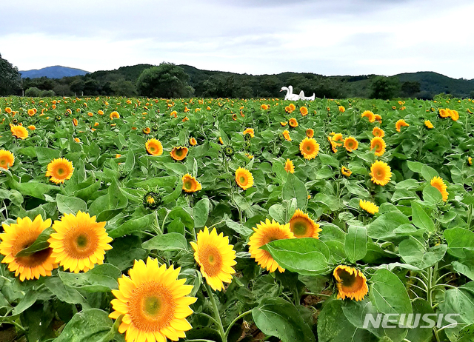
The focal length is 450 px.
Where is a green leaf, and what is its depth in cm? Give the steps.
Location: (301, 255)
Endpoints: (261, 247), (327, 260)
Size in pixels = √((327 − 261)² + (260 − 247)²) = 67 px
Actual size ≈ 16.6 cm
Distance = focal length × actual size ÷ size in pixels = 450 × 16.6 ÷ 67 = 111.5 cm
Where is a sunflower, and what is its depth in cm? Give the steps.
Location: (79, 241)
Endpoints: (52, 228), (104, 252)
Size in pixels = √((104 − 52)² + (252 − 228)²) = 57 px
Actual size ≈ 15.2 cm
Distance = focal length × actual size ÷ size in pixels = 450 × 15.2 ÷ 57 = 120.0 cm
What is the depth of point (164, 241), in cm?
125.2
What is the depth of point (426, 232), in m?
1.399
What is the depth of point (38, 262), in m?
1.205
